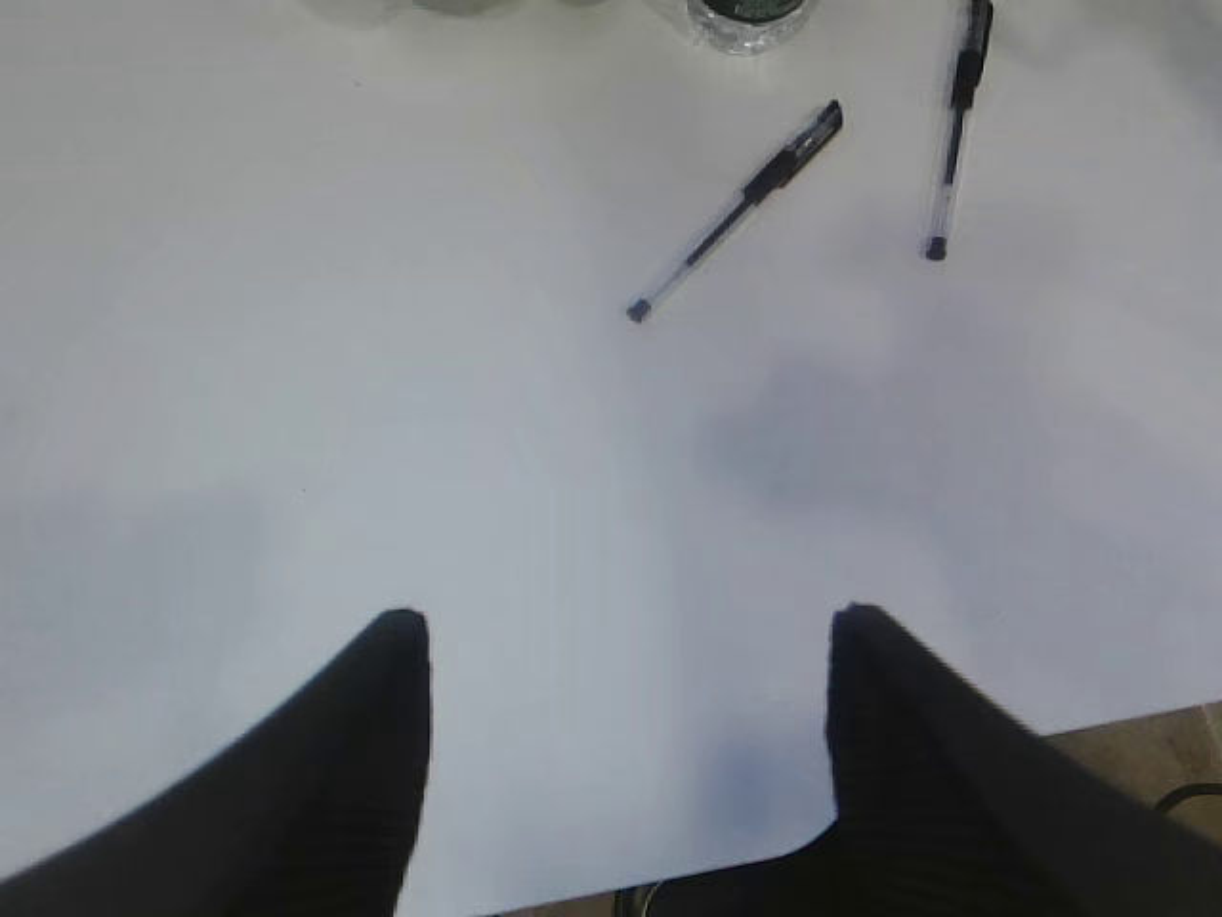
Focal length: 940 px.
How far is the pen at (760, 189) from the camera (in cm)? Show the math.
Actual span ~ 14.7 cm
Edges: (628, 316), (841, 112)
Span in the image = sqrt((841 - 628)**2 + (316 - 112)**2) = 295 px
Distance from the camera = focal length * actual span / span in the image = 940 * 14.7 / 295 = 46.8 cm
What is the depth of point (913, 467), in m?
0.42
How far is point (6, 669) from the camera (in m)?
0.38
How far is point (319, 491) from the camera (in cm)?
40.4
